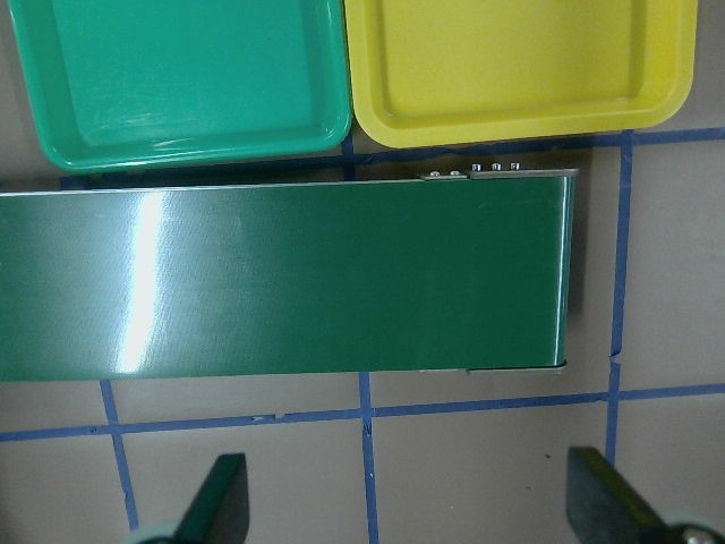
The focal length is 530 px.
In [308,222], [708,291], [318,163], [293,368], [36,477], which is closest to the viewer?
[308,222]

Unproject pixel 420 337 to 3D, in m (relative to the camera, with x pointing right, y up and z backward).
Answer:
(0.044, -0.051, -0.413)

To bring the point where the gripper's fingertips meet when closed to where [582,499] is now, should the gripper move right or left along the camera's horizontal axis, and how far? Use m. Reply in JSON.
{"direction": "right", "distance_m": 0.044}

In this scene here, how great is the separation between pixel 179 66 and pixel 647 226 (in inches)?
16.57

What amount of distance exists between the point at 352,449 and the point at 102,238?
11.76 inches

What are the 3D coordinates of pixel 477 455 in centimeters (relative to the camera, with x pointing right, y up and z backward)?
(11.1, -18.1, -52.1)

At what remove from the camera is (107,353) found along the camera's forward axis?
16.41 inches

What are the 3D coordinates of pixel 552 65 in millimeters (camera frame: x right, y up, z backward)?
(153, 169, -430)

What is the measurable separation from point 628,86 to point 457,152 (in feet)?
0.49

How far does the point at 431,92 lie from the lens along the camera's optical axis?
0.44m

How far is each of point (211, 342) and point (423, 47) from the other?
0.29 m

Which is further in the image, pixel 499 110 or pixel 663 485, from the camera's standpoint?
pixel 663 485

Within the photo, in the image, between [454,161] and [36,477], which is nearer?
[454,161]

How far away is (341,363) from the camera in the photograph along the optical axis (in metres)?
0.42

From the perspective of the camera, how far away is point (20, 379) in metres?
0.42

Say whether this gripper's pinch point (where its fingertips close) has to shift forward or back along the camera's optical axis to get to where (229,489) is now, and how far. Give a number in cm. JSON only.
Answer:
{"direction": "back", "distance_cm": 3.3}

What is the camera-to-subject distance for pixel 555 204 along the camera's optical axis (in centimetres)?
39.0

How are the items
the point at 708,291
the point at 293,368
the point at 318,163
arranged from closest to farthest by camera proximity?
the point at 293,368
the point at 318,163
the point at 708,291

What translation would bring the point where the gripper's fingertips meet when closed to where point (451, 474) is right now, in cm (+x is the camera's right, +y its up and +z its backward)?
(7.5, -14.4, -36.6)

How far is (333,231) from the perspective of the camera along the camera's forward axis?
395 millimetres

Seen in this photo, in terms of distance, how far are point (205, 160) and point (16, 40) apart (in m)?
0.17

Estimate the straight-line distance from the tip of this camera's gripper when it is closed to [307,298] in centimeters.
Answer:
25.6

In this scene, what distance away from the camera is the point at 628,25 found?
1.385 ft

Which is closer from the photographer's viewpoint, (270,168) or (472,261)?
(472,261)

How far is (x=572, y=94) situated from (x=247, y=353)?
1.111 feet

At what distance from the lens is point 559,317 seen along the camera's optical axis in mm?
411

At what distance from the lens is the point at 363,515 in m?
0.54
